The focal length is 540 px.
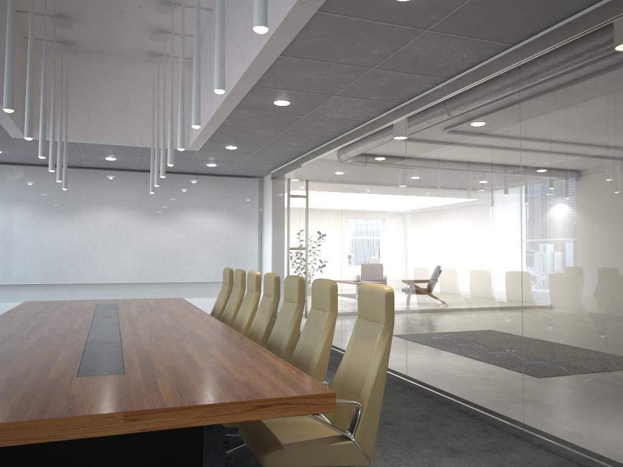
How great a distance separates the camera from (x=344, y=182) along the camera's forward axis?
8.49m

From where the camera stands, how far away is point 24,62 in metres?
8.51

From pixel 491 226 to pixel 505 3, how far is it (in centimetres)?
203

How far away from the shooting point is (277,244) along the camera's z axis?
1184 cm

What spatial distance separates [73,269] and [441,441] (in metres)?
9.36

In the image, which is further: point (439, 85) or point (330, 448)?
point (439, 85)

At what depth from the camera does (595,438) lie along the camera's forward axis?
4040 mm

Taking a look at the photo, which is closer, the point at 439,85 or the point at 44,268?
the point at 439,85

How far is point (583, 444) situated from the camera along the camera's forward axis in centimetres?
414

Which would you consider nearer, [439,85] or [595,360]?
[595,360]

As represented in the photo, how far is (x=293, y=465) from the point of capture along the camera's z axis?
3.23 meters

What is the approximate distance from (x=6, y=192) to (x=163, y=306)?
6.07 metres

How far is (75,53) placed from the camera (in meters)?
8.96

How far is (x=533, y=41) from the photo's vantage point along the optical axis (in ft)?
15.3

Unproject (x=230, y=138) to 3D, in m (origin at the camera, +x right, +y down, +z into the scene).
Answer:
(-1.33, -1.55, 8.84)

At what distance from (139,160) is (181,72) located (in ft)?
19.7

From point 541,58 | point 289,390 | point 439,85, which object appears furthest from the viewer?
point 439,85

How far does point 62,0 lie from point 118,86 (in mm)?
2057

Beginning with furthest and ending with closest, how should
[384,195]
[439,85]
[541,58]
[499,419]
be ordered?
[384,195]
[439,85]
[499,419]
[541,58]

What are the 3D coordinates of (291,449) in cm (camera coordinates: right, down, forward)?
(-12, 130, 323)

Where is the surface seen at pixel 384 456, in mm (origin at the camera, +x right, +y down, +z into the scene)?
(581, 1783, 4313)

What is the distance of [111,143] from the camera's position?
30.2 feet

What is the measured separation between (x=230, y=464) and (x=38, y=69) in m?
7.48
